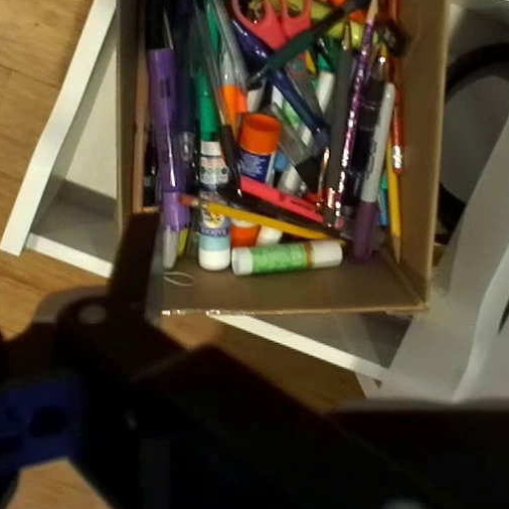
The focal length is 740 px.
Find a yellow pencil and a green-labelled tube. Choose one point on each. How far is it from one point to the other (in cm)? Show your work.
Yellow pencil: at (268, 220), depth ≈ 52.2 cm
Green-labelled tube: at (286, 258), depth ≈ 52.7 cm
Difference across the image ≈ 3.0 cm
Depth difference = 52.7 - 52.2 = 0.5 cm
Straight-line distance = √(difference across the image² + depth difference²) = √(3.0² + 0.5²) = 3.0 cm
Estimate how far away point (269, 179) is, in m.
0.519
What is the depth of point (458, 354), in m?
0.481
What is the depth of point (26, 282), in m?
1.041
